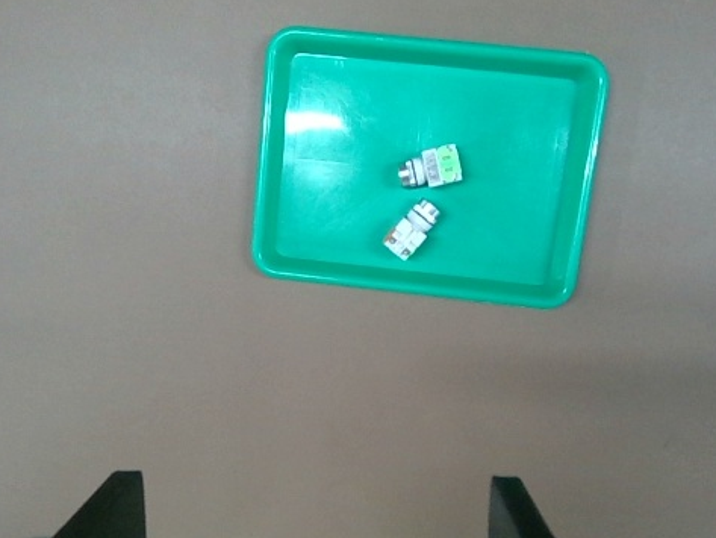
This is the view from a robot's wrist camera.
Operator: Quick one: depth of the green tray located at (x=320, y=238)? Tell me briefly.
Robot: Depth: 25.0 inches.
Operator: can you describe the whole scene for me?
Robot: a shallow green tray sits on a plain brownish-grey surface, with two small white and silver parts lying inside it. the tips of two dark gripper fingers poke in at the bottom edge, and the rest of the surface is bare.
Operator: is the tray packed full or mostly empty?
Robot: mostly empty
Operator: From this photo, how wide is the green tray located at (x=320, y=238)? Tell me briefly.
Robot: About 13.3 inches, judging by the image.
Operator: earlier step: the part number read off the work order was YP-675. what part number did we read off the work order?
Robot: YP-675
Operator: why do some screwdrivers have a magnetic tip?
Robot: so the tip can hold onto steel screws while you get them into place.
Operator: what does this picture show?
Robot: a green tray holding two small white parts with silvery ends, sitting on a plain brownish-grey surface.
